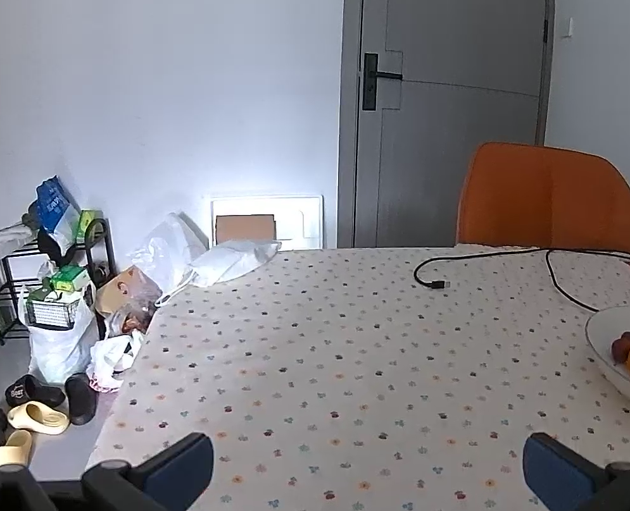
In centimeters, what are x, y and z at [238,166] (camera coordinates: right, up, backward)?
(-31.4, 36.5, -188.6)

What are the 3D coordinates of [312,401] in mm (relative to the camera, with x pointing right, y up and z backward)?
(-3, -122, -383)

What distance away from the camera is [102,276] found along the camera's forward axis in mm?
1905

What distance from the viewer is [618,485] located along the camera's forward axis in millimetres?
70

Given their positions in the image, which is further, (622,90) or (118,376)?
(118,376)

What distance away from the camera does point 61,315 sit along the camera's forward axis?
61.55 inches

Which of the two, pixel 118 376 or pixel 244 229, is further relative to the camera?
pixel 244 229

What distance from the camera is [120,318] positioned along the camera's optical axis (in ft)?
5.71

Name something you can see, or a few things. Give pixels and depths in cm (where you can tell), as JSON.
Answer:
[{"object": "tablecloth", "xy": [344, 357], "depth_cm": 44.5}, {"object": "black rack", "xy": [21, 276], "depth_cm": 190.1}, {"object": "black cable", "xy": [436, 284]}]

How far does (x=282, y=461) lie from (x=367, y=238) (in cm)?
171.7

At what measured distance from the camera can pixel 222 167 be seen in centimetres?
188.4

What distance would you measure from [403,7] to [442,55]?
0.832ft

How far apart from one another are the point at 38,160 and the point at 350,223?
142.1 centimetres

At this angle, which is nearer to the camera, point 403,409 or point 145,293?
point 403,409

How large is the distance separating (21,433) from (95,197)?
101.9 centimetres

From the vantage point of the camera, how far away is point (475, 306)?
21.49 inches

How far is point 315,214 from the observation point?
194.4 cm

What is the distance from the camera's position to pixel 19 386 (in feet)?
4.86
